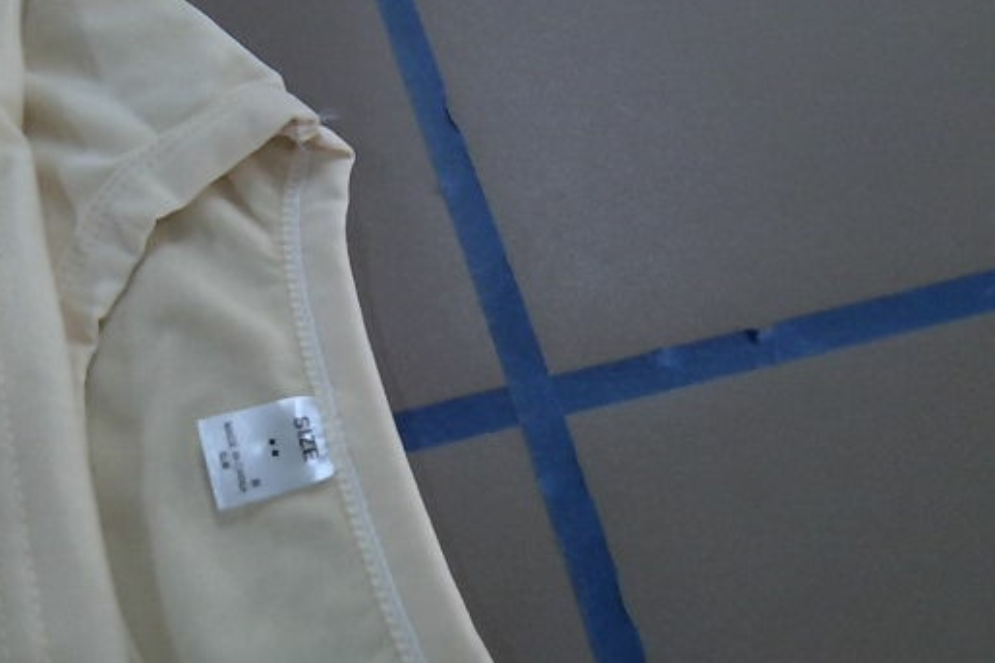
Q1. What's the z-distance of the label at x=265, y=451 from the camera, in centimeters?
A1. 19.0 centimeters

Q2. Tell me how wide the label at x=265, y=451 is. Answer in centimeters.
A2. 2.5 centimeters

